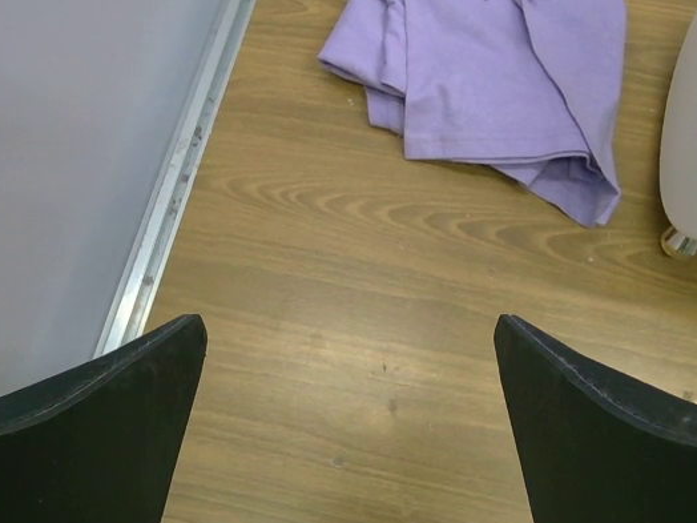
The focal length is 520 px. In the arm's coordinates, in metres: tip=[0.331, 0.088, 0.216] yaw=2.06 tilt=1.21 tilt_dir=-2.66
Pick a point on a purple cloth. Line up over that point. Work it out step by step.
Purple cloth: at (487, 55)
Where the gripper would land: (354, 393)
Offset right in the picture ≈ 0.093 m
Offset up in the picture ≈ 0.228 m
Picture right, in the arm's axes = (cos(yaw), sin(yaw)) = (cos(2.06), sin(2.06)) = (-0.470, 0.883)
Picture up, in the arm's axes = (-sin(yaw), cos(yaw)) = (-0.883, -0.470)
Move = offset right × picture right + offset up × picture up = 0.093 × (-0.470, 0.883) + 0.228 × (-0.883, -0.470) = (-0.245, -0.025) m
New position = tip + move = (0.331, 0.088) + (-0.245, -0.025) = (0.086, 0.063) m
Length of the move = √((-0.245)² + (-0.025)²) = 0.246 m
Lined up before moving (within 0.02 m)? 0.246 ≥ 0.02, so no
